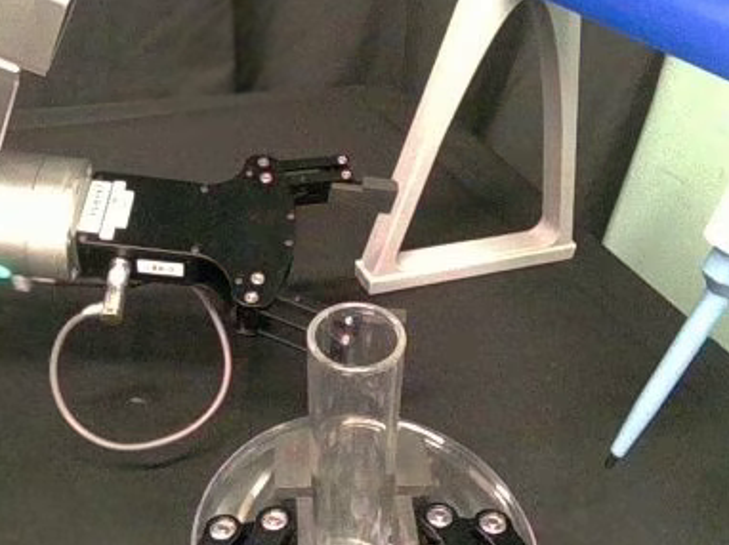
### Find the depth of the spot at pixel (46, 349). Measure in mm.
about 424 mm

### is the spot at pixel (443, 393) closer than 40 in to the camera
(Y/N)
Y

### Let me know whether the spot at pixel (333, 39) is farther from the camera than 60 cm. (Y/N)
Y

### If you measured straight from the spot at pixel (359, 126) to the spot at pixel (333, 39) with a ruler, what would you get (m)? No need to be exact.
about 0.12 m

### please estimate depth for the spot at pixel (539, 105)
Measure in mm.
about 911 mm

